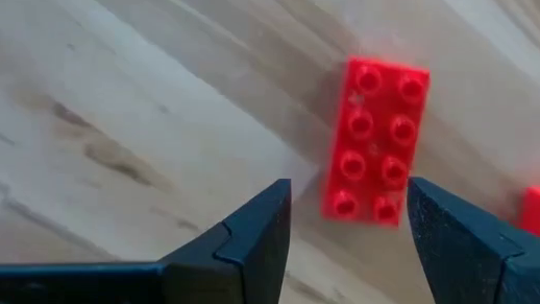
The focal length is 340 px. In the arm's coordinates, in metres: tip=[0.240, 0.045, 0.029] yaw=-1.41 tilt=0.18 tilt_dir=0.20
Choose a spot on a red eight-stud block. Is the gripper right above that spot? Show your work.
Red eight-stud block: pixel (376, 140)
Going straight down, the gripper lands at: (349, 171)
Offset right in the image ~ 0.010 m
Offset up in the image ~ 0.013 m
Image right, in the arm's axes = (cos(yaw), sin(yaw)) = (cos(-1.41), sin(-1.41)) = (0.160, -0.987)
Image up, in the arm's axes = (-sin(yaw), cos(yaw)) = (0.987, 0.160)
Move = offset right * image right + offset up * image up = 0.010 * (0.160, -0.987) + 0.013 * (0.987, 0.160) = (0.014, -0.008) m
Goal = tip + move = (0.240, 0.045) + (0.014, -0.008) = (0.254, 0.037) m
Distance to move = sqrt(0.014**2 + (-0.008)**2) = 0.016 m
Lined up (within 0.02 m)? 0.016 < 0.02, so yes
